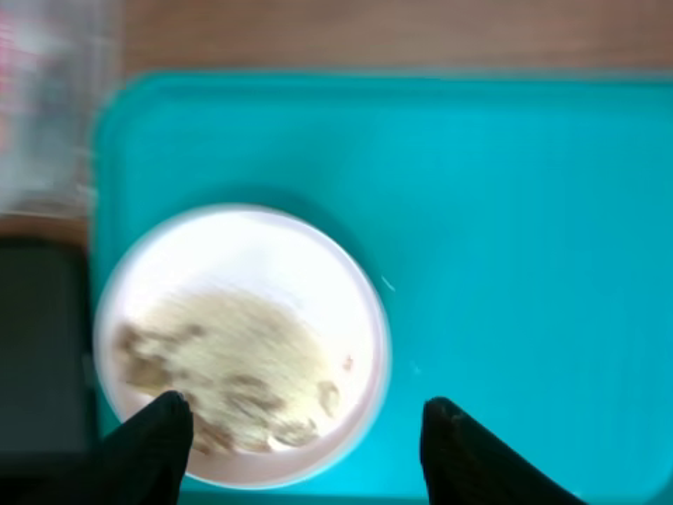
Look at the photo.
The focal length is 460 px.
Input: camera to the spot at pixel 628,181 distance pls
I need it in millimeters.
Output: 311
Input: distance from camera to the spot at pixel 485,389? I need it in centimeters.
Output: 32.0
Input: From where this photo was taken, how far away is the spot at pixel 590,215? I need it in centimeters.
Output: 31.2
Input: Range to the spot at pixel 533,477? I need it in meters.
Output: 0.063
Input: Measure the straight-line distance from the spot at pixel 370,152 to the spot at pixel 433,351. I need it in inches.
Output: 5.6
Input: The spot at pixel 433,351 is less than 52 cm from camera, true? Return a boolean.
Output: True
